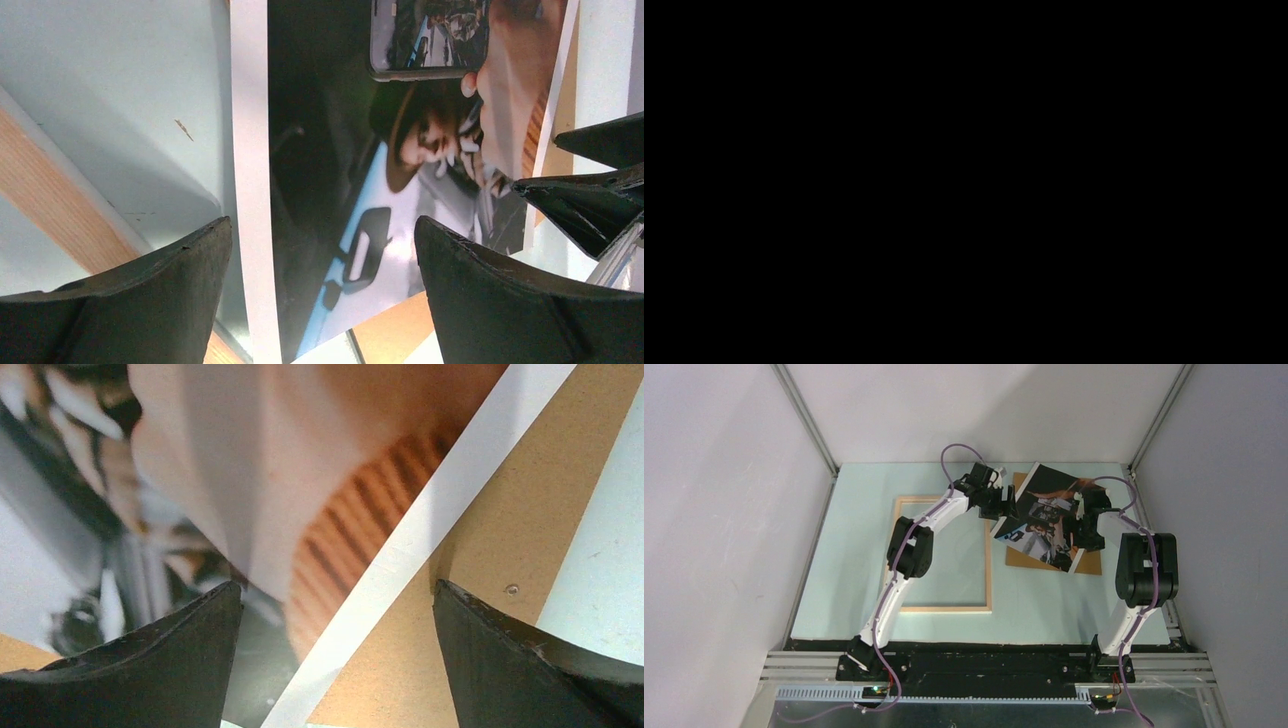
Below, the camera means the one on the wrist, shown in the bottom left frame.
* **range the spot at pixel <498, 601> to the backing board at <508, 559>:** 2 cm
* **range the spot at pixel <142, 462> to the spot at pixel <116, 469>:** 1 cm
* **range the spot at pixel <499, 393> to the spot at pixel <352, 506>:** 6 cm
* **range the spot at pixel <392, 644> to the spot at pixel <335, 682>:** 3 cm
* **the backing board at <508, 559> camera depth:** 15 cm
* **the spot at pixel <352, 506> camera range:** 14 cm
